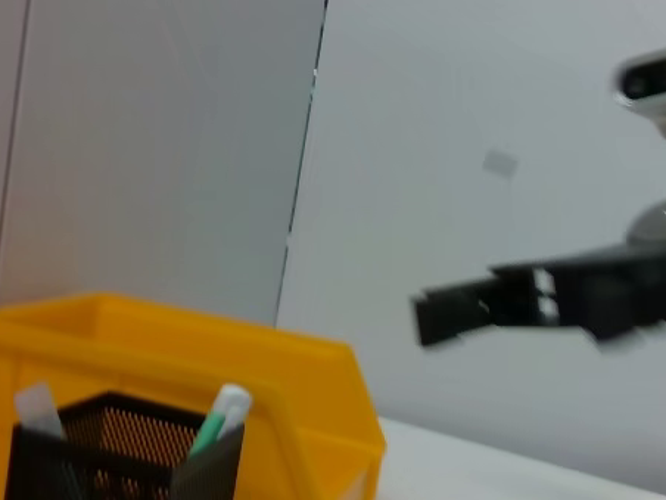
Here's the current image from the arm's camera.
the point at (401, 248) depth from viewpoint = 88.4 centimetres
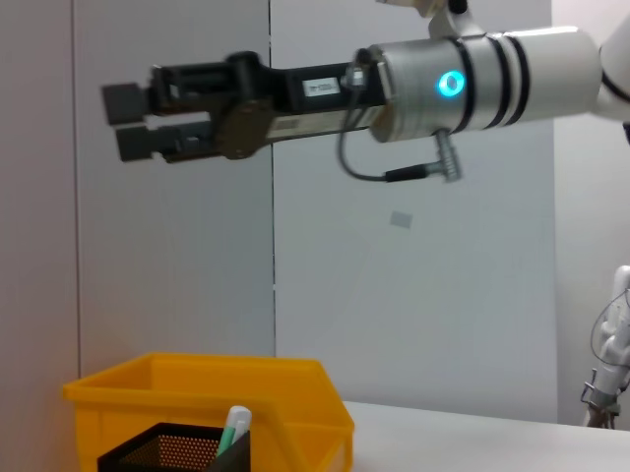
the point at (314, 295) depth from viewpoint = 91.3 centimetres
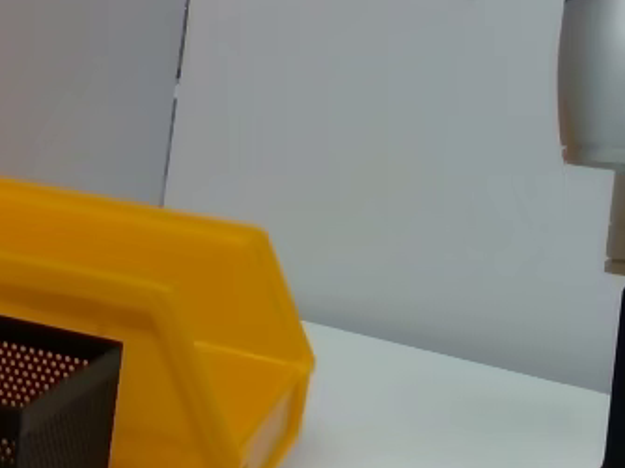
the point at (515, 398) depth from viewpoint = 74.3 centimetres
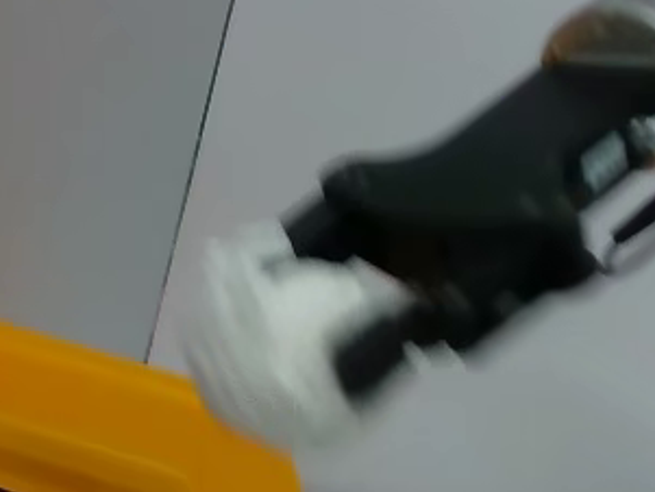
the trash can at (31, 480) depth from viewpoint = 45.4 centimetres
